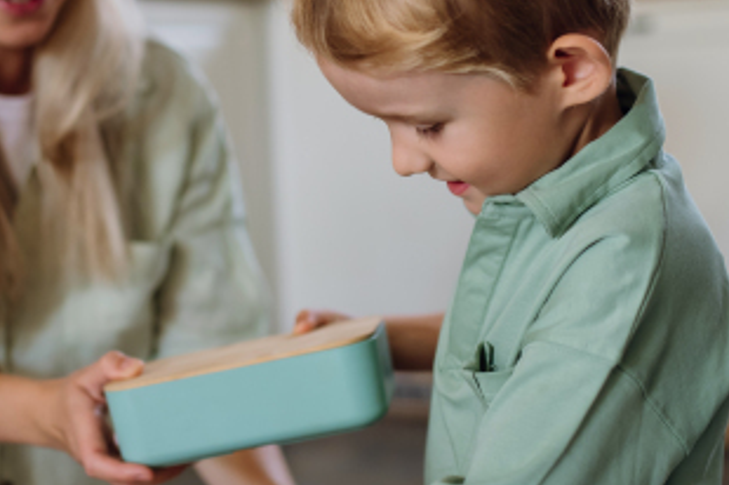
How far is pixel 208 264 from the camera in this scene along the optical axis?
123 cm

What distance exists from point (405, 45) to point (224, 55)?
7.08ft

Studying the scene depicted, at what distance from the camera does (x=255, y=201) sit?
294 cm

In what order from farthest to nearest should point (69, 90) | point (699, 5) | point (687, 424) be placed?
point (699, 5), point (69, 90), point (687, 424)

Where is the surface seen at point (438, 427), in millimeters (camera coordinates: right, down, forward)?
(48, 122, 816)

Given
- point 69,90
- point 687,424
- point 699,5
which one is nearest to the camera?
point 687,424

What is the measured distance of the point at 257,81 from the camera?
2.94 m

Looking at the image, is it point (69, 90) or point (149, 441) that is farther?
point (69, 90)

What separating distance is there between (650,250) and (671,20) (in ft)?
6.60

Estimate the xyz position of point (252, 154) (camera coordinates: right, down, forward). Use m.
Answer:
(-0.27, -0.21, 2.92)

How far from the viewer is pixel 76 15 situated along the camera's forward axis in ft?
3.87

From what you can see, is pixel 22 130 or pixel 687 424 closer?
pixel 687 424

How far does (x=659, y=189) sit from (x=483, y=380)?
0.52ft

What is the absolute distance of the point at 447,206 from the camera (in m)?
2.80

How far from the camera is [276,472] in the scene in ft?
3.74

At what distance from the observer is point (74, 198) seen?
3.77 feet

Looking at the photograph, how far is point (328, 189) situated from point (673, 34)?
875 mm

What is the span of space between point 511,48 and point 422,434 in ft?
6.09

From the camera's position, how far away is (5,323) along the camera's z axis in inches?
45.5

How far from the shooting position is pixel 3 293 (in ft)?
3.77

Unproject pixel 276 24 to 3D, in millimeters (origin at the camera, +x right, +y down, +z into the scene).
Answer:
(-214, -527, 2943)

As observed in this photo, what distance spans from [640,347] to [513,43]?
19 centimetres

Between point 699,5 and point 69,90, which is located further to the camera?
point 699,5
